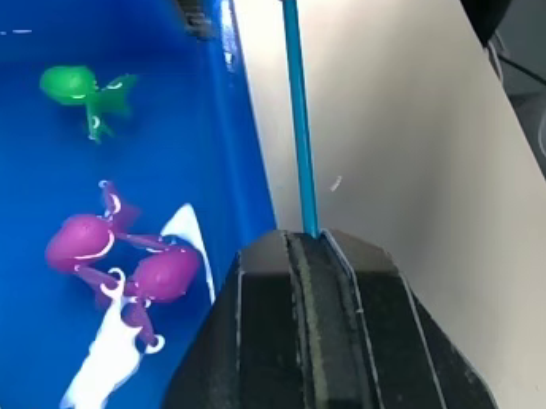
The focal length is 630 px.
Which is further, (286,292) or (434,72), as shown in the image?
(434,72)

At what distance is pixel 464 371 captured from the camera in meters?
0.064

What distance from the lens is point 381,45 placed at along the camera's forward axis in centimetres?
33.3

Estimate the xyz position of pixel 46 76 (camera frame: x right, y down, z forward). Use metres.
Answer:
(-0.084, -0.047, 0.236)

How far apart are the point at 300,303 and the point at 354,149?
22.9 centimetres

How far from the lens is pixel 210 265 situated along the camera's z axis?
0.706 feet

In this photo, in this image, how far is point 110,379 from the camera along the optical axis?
0.194 m

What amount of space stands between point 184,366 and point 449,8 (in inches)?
13.00

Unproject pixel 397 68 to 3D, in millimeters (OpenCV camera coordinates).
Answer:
(64, -70, 325)

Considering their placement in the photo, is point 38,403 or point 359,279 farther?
point 38,403

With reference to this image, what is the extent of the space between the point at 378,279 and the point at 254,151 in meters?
0.110

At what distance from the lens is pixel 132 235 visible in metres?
0.215

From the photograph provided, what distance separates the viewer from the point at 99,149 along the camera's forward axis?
237 mm

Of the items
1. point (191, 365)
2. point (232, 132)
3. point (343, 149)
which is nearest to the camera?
point (191, 365)

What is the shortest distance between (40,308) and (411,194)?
0.538 ft

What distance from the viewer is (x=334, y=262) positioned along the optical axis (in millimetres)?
76

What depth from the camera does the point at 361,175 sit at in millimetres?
285

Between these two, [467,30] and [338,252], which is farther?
[467,30]

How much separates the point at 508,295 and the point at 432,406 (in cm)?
21.9

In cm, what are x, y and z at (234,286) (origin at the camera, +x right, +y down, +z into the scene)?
(-0.5, 0.9, 7.2)

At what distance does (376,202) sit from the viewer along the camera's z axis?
10.99 inches

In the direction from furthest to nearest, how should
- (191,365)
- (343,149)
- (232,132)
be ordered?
(343,149)
(232,132)
(191,365)

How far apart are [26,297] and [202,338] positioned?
15.8 centimetres
